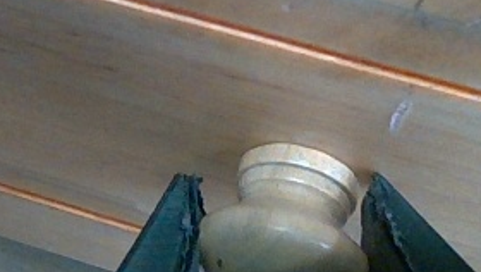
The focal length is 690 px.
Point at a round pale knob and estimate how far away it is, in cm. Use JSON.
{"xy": [275, 248], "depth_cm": 8.4}
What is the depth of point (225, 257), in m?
0.086
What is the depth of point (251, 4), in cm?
7.5
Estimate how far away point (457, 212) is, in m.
0.098
